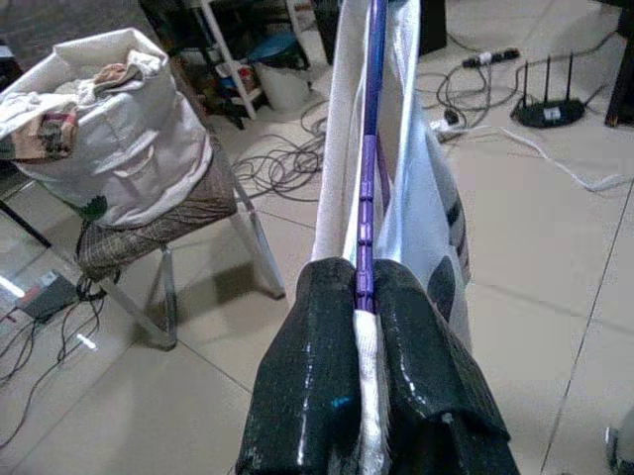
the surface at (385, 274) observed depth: 85 mm
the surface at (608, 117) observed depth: 1262 mm
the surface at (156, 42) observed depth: 1040 mm
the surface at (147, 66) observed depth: 777 mm
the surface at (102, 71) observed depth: 788 mm
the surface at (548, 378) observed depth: 853 mm
